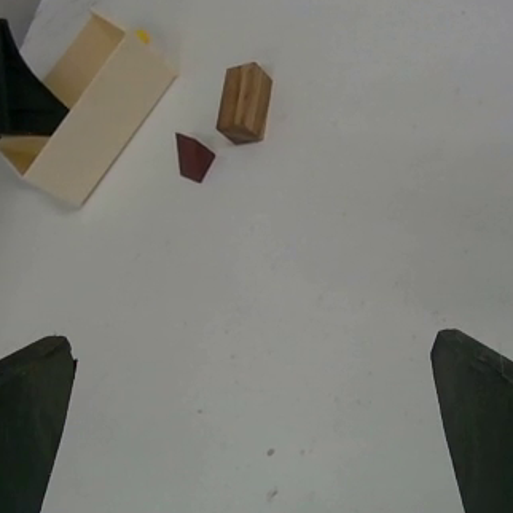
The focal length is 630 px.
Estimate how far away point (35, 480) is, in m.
0.13
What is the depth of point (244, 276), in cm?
48.8
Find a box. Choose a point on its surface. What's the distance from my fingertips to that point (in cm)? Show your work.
Where the fingertips would meet: pixel (251, 346), depth ≈ 14.9 cm
Box: pixel (109, 77), depth ≈ 56.8 cm
Forward = object depth − fingertip depth = 56.8 − 14.9 = 41.9 cm
Right of the fingertips ≈ -14.4 cm
Down from the fingertips ≈ -18.8 cm
Straight-line distance = √(forward² + right² + down²) = √(41.9² + (-14.4)² + (-18.8)²) = 48.1 cm
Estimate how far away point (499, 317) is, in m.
0.38
